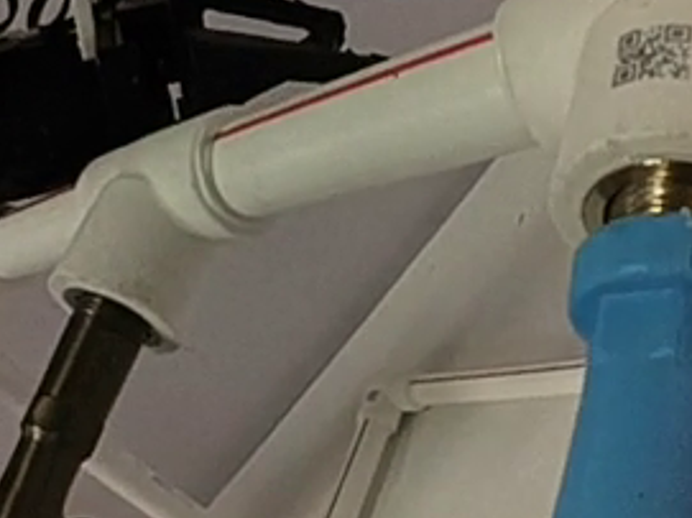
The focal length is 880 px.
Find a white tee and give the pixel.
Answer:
(672, 93)

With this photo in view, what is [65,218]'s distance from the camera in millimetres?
264

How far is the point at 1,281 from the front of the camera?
0.309 meters

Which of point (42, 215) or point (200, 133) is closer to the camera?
point (200, 133)

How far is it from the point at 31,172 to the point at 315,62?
0.343ft

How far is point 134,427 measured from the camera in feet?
2.566

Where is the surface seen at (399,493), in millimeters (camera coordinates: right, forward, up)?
(41, 664, -182)

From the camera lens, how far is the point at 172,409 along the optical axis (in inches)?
31.24

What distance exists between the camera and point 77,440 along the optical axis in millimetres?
207

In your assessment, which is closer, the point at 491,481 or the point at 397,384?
the point at 491,481

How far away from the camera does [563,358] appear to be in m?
0.643

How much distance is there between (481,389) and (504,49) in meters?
0.533

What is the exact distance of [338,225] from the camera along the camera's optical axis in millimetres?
827

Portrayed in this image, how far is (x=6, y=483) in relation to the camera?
200mm

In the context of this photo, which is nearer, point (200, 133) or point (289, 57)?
point (200, 133)

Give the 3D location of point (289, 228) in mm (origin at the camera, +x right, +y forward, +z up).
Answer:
(-51, 805, 28)

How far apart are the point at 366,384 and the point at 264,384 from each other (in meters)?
0.111

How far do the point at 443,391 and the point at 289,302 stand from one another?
19.3 cm
